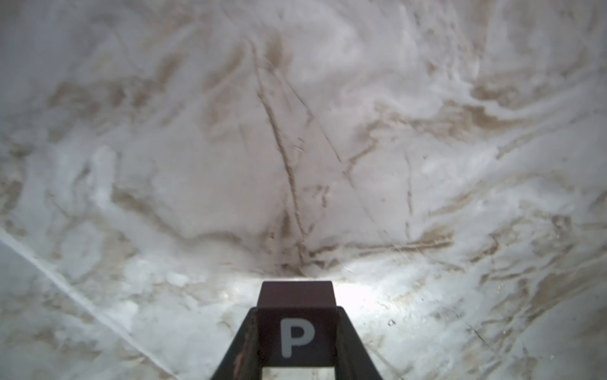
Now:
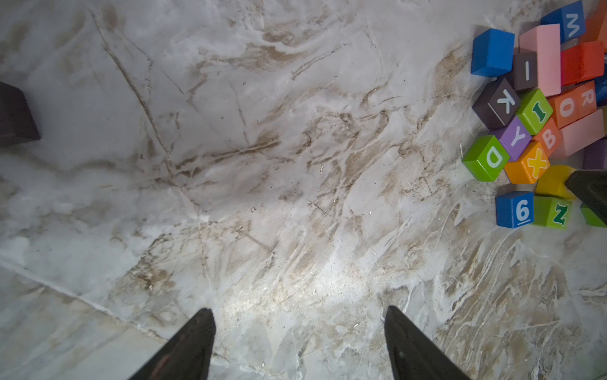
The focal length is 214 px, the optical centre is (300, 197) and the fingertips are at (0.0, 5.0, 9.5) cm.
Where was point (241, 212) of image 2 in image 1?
[375, 323]
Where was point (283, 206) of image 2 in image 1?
[432, 326]
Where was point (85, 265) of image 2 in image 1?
[187, 345]
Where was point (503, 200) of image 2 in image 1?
out of view
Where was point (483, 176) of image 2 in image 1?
out of view
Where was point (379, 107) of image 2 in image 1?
out of view
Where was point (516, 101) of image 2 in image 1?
out of view
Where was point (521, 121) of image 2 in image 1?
out of view
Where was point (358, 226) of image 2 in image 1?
[528, 371]
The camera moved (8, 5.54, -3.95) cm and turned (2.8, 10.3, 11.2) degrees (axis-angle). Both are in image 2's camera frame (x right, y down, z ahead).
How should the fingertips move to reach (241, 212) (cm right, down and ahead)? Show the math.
Match in image 1: (375, 323)
Lens distortion: small
Corrected for the turn = (375, 323) rotated by (-2.8, -10.3, -11.2) degrees = (359, 317)
Parallax in x = 359 - 241 = 118 px
Pixels from centre = 359 - 300 = 59 px
Depth = (focal length * move right - pixels from centre * move ahead) / parallax = (214 * 8 - 59 * (-3.95)) / 118 = (1712 - (-233.05)) / 118 = 1945.05 / 118 = 16.5 cm
Right of the camera = (x - centre x) * depth / focal length = (241 - 300) * 16.5 / 214 = -4.5 cm
Down from the camera = (y - centre y) * depth / focal length = (212 - 197) * 16.5 / 214 = 1.2 cm
From the fingertips = (right, down, depth) - fingertips = (-4.5, 1.2, 16.5) - (0.0, 5.0, 9.5) = (-4.5, -3.8, 7.0) cm
Is that point where the fingertips would close? no
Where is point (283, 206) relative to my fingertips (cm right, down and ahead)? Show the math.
Match in image 1: (432, 326)
Lens distortion: small
Corrected for the turn = (432, 326) rotated by (-2.8, -10.3, -11.2) degrees = (408, 304)
Parallax in x = 408 - 283 = 125 px
Pixels from centre = 408 - 300 = 108 px
Depth = (focal length * move right - pixels from centre * move ahead) / parallax = (214 * 8 - 108 * (-3.95)) / 125 = (1712 - (-426.6)) / 125 = 2138.6 / 125 = 17.1 cm
Right of the camera = (x - centre x) * depth / focal length = (283 - 300) * 17.1 / 214 = -1.4 cm
Down from the camera = (y - centre y) * depth / focal length = (206 - 197) * 17.1 / 214 = 0.7 cm
From the fingertips = (right, down, depth) - fingertips = (-1.4, 0.7, 17.1) - (0.0, 5.0, 9.5) = (-1.4, -4.3, 7.6) cm
Is that point where the fingertips would close? no
